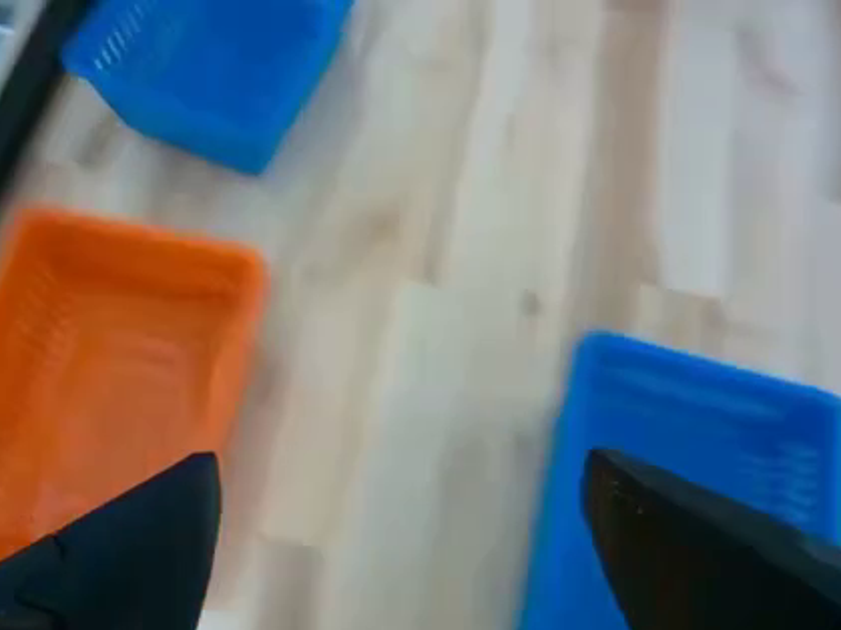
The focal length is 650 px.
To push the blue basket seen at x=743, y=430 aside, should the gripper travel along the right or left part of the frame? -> Right
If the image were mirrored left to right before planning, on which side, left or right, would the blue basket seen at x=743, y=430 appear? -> Left
